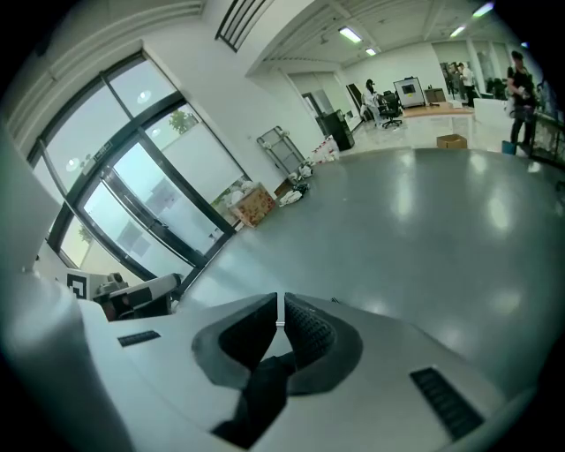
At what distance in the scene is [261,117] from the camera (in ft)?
6.84

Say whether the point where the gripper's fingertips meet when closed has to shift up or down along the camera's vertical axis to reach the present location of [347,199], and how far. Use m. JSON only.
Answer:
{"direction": "up", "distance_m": 0.363}

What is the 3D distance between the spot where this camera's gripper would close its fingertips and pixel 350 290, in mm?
857

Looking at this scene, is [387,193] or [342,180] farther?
[342,180]

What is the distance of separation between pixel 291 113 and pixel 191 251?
11.281ft

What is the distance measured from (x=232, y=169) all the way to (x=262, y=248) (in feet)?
5.24

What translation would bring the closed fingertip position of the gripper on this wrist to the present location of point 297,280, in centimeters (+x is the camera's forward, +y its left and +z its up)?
(92.6, -13.7, -36.5)

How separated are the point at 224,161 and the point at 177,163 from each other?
0.79 meters

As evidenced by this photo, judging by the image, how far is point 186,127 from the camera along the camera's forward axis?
1645 mm

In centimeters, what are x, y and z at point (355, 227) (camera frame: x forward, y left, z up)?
(107.5, -63.5, 0.7)

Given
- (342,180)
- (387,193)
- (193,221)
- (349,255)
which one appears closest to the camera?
(349,255)

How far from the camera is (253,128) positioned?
2.05 meters

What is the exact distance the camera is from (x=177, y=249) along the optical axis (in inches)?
72.42

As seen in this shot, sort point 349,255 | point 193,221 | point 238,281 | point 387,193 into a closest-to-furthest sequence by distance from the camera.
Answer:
point 349,255, point 387,193, point 238,281, point 193,221

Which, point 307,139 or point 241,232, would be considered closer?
point 241,232

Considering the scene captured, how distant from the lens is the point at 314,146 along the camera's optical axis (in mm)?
2956

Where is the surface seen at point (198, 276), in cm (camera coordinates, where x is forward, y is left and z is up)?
(206.8, 146.3, -85.4)

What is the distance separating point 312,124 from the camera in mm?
2861

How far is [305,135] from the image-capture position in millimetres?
2761

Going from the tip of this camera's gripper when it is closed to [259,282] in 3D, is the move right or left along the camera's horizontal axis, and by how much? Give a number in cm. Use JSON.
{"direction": "left", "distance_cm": 20.3}

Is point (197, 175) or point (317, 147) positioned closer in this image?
point (197, 175)

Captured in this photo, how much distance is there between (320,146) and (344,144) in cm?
82.3

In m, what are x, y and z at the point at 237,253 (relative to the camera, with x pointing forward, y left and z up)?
(1.869, 0.643, -0.371)

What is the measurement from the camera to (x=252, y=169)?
2205 mm

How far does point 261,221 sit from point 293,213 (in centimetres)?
62.3

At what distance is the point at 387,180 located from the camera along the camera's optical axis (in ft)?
3.99

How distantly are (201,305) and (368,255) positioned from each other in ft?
6.36
